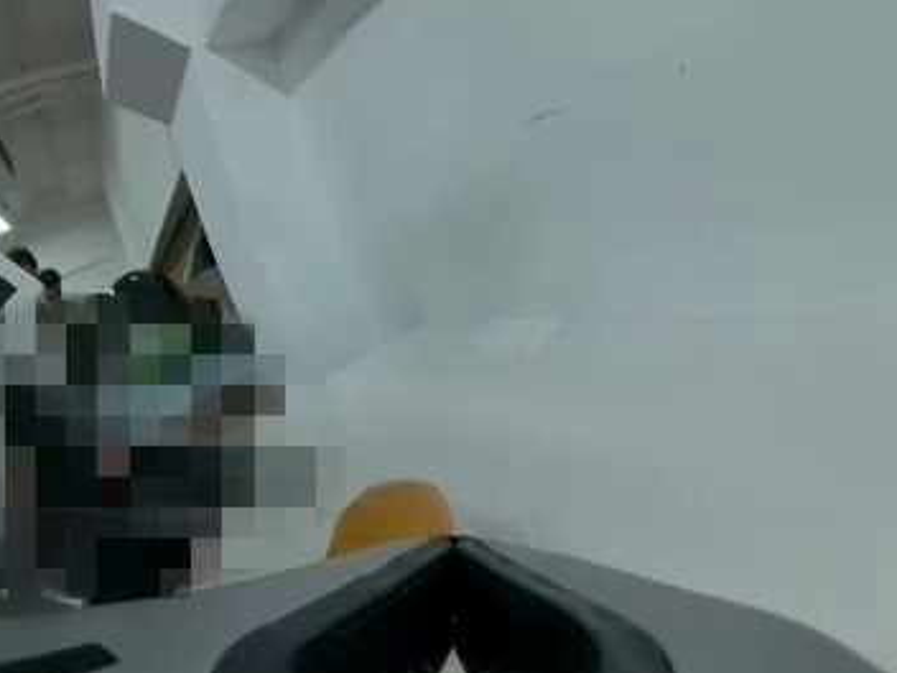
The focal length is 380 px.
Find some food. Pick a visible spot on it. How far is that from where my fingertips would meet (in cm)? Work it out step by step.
Where the fingertips would meet: at (444, 525), depth ≈ 10.7 cm
Food: at (391, 511), depth ≈ 20.2 cm
Ahead = object depth - fingertip depth = 20.2 - 10.7 = 9.5 cm
Right of the fingertips ≈ -3.6 cm
Down from the fingertips ≈ 3.9 cm
Total distance = √(ahead² + right² + down²) = √(9.5² + (-3.6)² + 3.9²) = 10.9 cm
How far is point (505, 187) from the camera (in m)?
0.52
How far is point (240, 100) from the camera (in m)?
0.68
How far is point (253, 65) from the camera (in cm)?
68.1
